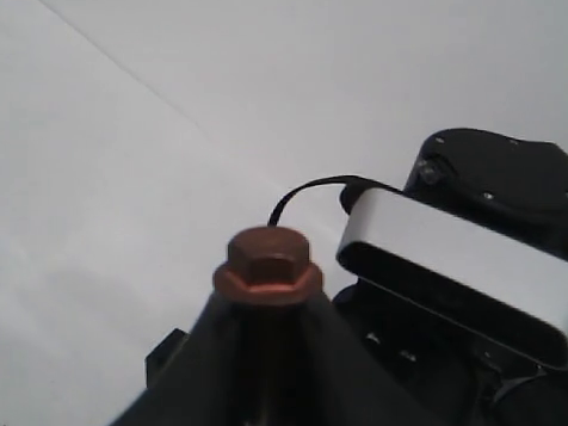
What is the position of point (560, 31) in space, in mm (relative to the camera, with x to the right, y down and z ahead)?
(285, -188, 616)

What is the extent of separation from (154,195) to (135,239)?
0.078 metres

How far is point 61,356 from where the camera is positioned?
395mm

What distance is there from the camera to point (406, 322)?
0.225 meters

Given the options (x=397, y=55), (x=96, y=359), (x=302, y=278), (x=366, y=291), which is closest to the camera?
(x=302, y=278)

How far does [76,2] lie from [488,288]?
71.4 cm

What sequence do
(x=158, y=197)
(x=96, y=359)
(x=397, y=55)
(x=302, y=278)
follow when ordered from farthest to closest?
(x=397, y=55) > (x=158, y=197) > (x=96, y=359) > (x=302, y=278)

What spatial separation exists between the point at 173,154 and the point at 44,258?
0.833 ft

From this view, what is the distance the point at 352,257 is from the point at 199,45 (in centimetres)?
59.0

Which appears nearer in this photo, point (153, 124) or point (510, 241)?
point (510, 241)

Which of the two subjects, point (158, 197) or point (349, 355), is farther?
point (158, 197)

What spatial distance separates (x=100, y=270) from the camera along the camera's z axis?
473 millimetres

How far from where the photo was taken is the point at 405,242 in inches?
6.72

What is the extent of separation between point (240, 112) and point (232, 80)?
0.138 ft

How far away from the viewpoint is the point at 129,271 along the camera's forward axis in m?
0.492

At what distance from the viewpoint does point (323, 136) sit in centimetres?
72.4

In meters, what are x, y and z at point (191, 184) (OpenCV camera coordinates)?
(-0.103, -0.032, 0.650)

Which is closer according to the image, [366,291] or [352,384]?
[352,384]

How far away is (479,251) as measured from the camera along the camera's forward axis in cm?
16.8

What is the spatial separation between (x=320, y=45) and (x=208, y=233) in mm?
259

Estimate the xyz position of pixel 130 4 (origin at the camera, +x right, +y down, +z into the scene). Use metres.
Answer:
(-0.191, -0.261, 0.715)

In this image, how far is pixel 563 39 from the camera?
0.619 m

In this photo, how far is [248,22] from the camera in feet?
2.256
